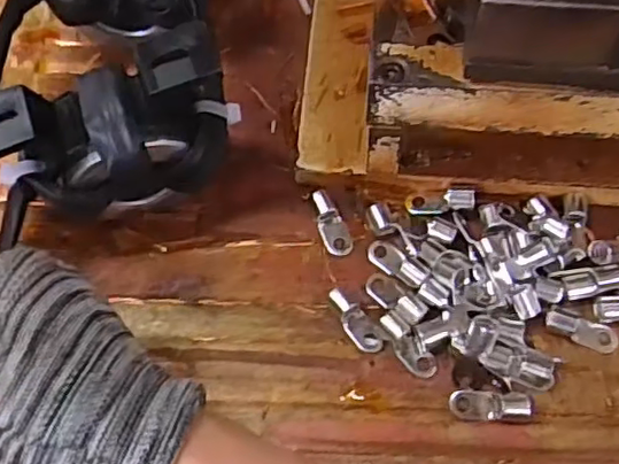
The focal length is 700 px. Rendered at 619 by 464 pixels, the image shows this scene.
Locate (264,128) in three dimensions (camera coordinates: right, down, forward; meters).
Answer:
(-0.022, -0.052, 0.357)

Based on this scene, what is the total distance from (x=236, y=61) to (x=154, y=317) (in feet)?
0.48

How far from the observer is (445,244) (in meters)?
0.32

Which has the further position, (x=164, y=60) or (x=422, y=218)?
(x=422, y=218)

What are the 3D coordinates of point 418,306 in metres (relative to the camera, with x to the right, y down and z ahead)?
(0.047, 0.032, 0.302)

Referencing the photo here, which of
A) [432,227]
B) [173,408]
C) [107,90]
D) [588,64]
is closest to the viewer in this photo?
[173,408]

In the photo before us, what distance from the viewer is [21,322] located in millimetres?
218

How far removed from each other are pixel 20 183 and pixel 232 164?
98 mm

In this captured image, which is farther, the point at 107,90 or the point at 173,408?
the point at 107,90

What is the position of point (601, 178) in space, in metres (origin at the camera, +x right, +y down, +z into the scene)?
(0.135, -0.025, 0.318)

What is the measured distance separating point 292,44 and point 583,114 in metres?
0.17

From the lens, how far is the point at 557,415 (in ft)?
0.95

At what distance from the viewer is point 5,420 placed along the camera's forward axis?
0.21 metres

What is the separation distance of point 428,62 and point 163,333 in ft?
0.53

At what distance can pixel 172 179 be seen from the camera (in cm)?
30.3

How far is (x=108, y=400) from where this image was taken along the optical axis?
217 mm

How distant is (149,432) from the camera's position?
216mm

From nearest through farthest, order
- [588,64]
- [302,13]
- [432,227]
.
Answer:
[588,64]
[432,227]
[302,13]

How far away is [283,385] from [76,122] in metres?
0.14

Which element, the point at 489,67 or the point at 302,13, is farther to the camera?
the point at 302,13

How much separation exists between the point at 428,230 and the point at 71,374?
17.0 centimetres

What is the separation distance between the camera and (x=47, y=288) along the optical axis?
22.8 centimetres

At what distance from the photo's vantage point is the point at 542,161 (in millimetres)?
322
